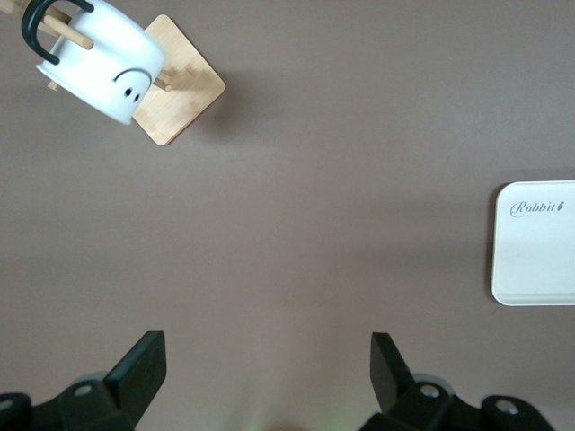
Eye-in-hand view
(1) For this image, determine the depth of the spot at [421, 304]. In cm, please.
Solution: 63.9 centimetres.
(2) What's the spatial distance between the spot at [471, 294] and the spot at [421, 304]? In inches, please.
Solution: 3.5 inches.
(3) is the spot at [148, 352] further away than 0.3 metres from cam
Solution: No.
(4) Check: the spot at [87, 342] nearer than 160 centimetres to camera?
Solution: Yes.
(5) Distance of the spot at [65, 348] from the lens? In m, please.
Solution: 0.700 metres.
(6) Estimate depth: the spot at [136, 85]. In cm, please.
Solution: 34.3 centimetres.
